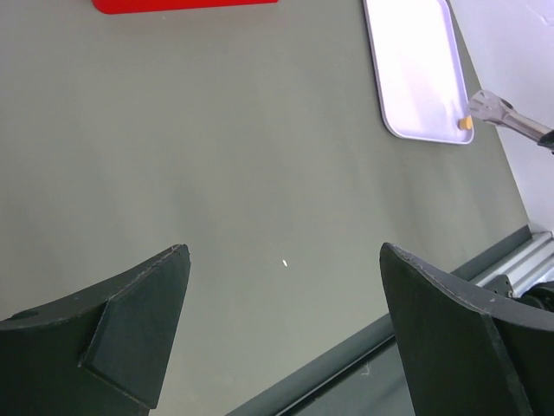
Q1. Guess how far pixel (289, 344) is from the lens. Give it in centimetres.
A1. around 38.6 centimetres

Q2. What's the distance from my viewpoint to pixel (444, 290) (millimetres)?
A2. around 90 millimetres

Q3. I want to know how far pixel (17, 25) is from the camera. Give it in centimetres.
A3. around 31.4 centimetres

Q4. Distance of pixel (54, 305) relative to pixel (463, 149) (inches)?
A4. around 26.3 inches

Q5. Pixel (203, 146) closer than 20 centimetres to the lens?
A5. no

